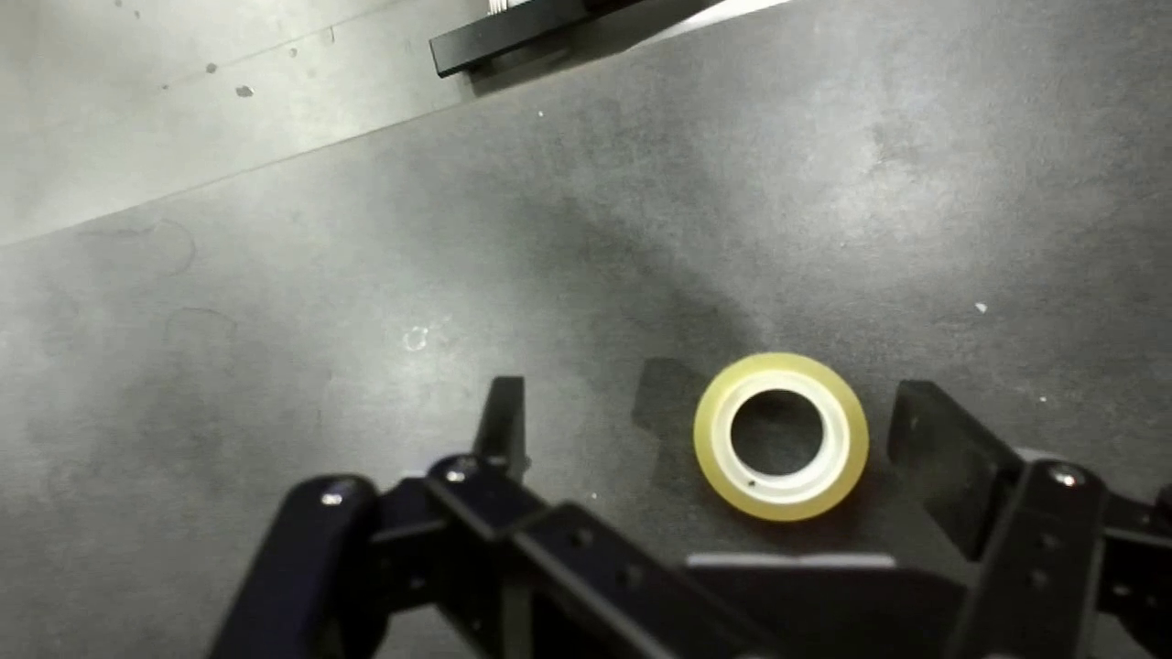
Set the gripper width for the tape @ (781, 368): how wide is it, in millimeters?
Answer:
47 millimeters.
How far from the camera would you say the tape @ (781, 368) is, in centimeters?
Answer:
19 centimeters.
